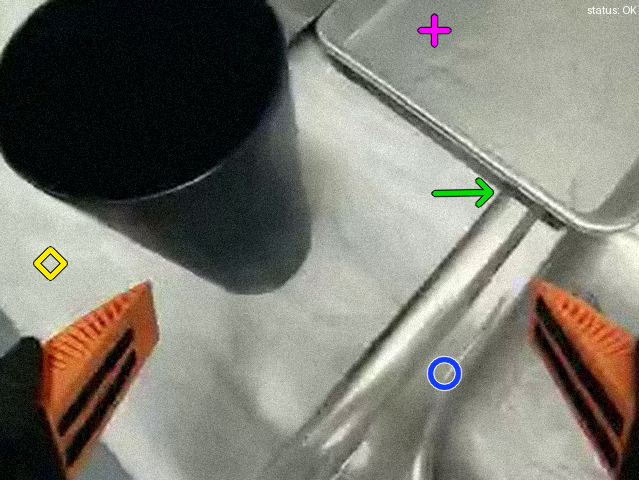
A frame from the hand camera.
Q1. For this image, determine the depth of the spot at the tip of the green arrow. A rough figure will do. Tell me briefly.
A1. It's about 295 millimeters away.

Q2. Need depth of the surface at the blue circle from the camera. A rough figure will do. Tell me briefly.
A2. Roughly 268 millimeters.

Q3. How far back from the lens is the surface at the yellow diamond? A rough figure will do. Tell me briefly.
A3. About 306 millimeters.

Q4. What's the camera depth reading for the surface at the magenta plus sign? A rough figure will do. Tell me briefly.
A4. I'd estimate 332 millimeters.

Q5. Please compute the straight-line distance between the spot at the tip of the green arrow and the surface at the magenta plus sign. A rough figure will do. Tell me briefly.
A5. Just about 131 millimeters.

